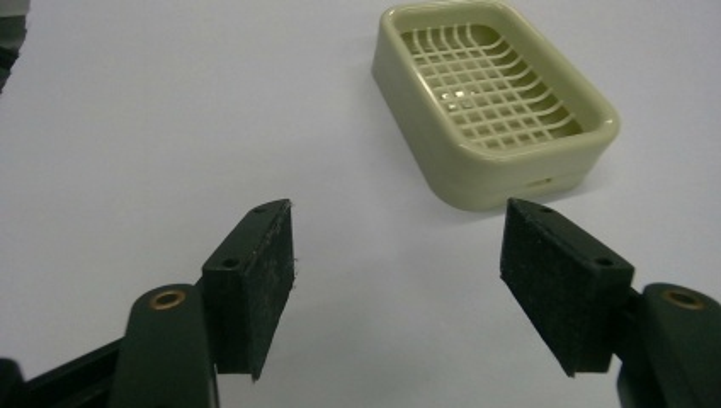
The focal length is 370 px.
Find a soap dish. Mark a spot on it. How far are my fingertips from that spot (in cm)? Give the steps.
Where the fingertips would meet: at (392, 228), depth ≈ 11.4 cm
Soap dish: at (507, 121), depth ≈ 18.0 cm
Ahead = object depth - fingertip depth = 18.0 - 11.4 = 6.6 cm
Right of the fingertips ≈ 6.2 cm
Down from the fingertips ≈ -4.8 cm
Straight-line distance = √(ahead² + right² + down²) = √(6.6² + 6.2² + (-4.8)²) = 10.2 cm
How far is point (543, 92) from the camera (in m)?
0.19
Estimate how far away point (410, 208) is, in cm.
16.7
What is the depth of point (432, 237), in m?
0.16
